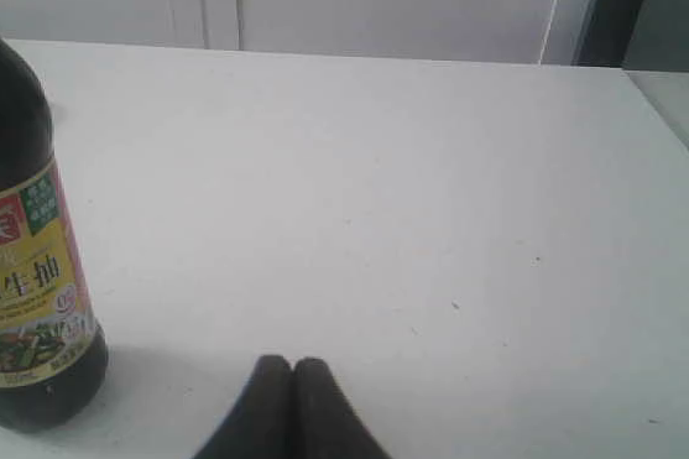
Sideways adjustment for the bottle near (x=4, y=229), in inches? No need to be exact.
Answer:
4 in to the left, more or less.
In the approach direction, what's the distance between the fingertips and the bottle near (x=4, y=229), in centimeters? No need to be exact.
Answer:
About 11 cm.
